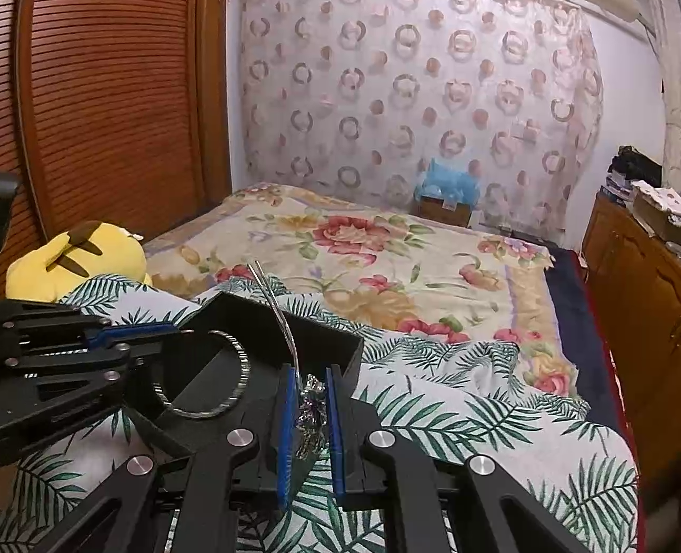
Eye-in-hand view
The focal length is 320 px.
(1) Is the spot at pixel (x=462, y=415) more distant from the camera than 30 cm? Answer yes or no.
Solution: no
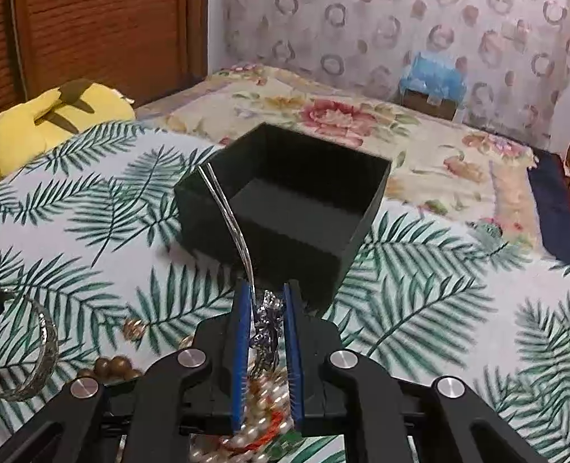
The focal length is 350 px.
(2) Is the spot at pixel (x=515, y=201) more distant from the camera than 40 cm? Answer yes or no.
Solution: yes
